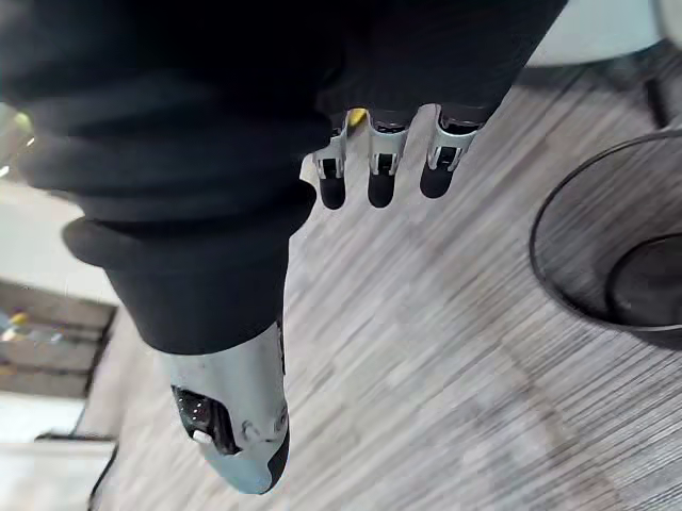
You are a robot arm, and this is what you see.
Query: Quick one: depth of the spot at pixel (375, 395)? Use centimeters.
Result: around 80.1 centimeters
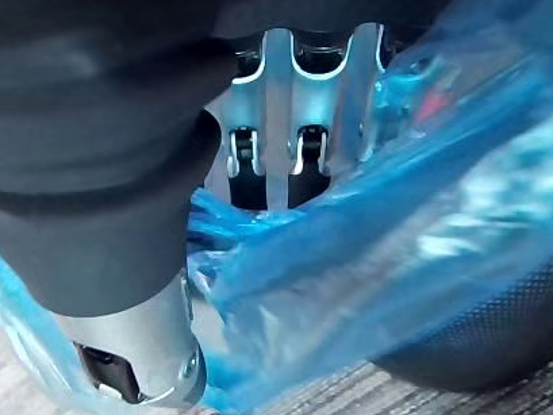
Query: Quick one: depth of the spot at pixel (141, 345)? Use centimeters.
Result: around 9.8 centimeters
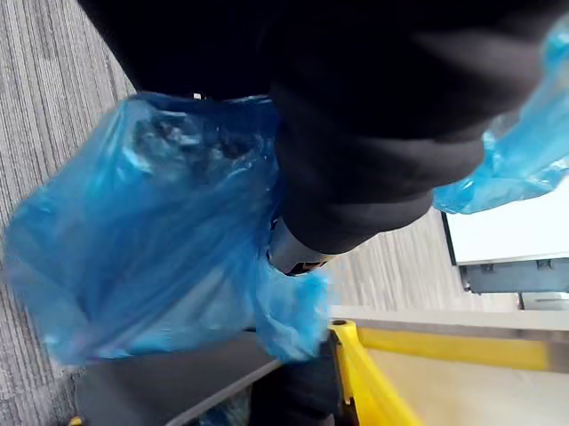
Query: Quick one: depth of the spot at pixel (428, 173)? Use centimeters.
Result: around 6.5 centimeters
